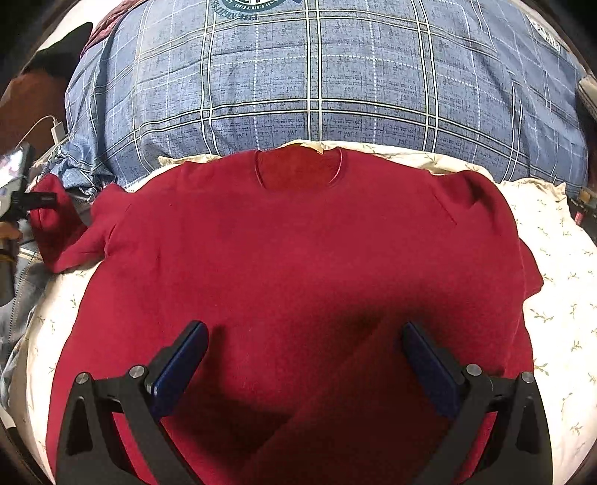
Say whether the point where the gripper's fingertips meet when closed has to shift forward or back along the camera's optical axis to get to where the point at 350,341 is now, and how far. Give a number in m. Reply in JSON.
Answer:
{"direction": "back", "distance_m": 0.020}

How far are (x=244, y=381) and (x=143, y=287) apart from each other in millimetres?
101

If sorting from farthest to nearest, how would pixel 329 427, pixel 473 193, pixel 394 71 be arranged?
pixel 394 71
pixel 473 193
pixel 329 427

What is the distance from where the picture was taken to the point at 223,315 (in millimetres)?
123

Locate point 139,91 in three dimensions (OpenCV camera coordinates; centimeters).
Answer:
(-28.3, -28.0, 24.4)

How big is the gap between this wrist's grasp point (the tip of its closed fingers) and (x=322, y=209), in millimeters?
90

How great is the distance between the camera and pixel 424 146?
254 mm

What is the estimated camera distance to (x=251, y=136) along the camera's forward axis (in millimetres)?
279

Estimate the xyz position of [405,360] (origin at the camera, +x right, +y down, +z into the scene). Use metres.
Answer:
(0.053, 0.054, 0.099)

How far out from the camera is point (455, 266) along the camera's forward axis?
12.5 cm

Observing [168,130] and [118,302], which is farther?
[168,130]

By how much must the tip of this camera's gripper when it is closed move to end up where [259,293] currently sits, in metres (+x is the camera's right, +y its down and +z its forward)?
(-0.026, -0.013, 0.001)

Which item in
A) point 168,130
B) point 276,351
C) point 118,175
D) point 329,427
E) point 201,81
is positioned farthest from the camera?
point 118,175

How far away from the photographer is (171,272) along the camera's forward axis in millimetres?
143

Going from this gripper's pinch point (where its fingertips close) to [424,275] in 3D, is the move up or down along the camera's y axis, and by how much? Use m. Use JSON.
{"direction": "up", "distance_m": 0.023}

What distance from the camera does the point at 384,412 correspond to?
3.30 inches

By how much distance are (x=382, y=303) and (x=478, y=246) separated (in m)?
0.090

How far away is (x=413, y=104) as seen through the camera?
0.226 metres

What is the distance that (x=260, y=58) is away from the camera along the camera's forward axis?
0.738 feet

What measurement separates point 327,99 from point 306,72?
4.8cm

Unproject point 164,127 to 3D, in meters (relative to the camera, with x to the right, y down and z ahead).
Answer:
(-0.217, -0.199, 0.272)

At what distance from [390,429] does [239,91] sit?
14.58 inches

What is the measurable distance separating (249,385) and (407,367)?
0.261 feet

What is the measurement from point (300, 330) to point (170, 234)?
12.6 centimetres

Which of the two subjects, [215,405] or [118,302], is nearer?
[215,405]

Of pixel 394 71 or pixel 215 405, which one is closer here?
pixel 215 405

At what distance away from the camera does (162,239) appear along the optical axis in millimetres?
158
